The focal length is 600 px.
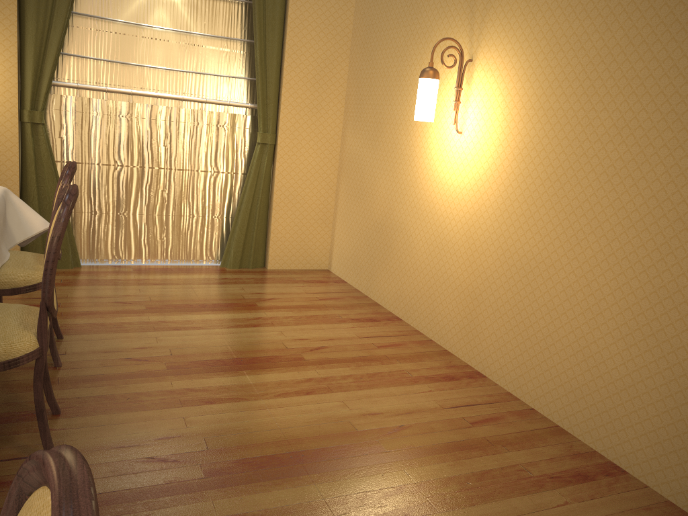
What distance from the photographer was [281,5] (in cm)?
460

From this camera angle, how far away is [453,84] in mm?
3565

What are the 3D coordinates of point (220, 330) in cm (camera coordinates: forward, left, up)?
(353, 73, -43)

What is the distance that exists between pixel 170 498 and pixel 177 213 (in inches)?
125

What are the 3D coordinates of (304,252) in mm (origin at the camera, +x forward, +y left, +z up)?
(5161, 340, 49)

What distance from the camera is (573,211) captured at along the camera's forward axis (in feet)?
8.87

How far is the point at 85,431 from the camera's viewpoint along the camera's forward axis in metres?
2.30

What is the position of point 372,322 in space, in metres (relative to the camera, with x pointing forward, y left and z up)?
(3.96, -0.19, -0.43)

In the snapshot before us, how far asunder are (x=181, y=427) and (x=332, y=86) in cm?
331

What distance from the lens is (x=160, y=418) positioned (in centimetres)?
245

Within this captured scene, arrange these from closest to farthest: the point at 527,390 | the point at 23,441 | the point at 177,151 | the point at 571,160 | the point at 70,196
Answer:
the point at 70,196 < the point at 23,441 < the point at 571,160 < the point at 527,390 < the point at 177,151

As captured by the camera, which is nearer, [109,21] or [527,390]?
[527,390]

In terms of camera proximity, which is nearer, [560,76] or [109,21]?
[560,76]

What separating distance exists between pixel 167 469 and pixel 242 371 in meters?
0.89

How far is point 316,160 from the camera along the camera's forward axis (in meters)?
5.00

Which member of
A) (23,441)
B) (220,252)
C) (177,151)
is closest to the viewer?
(23,441)

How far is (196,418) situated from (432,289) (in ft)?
5.87

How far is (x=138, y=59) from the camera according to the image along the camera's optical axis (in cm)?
448

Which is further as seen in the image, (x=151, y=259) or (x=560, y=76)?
(x=151, y=259)

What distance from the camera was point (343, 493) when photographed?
6.85 feet

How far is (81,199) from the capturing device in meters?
4.50

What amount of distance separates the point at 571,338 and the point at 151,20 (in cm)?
371

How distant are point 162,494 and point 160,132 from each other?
329 centimetres
